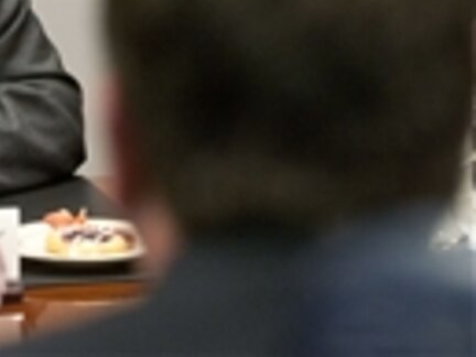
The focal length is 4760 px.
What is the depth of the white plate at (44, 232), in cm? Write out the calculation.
Opposite edges: (19, 244), (141, 239)
Real size ≈ 11.7 cm
Apparent size = √((141 − 19)² + (244 − 239)²) = 122 px
Depth = focal length × real size / apparent size = 4760 × 11.7 / 122 = 456.5 cm
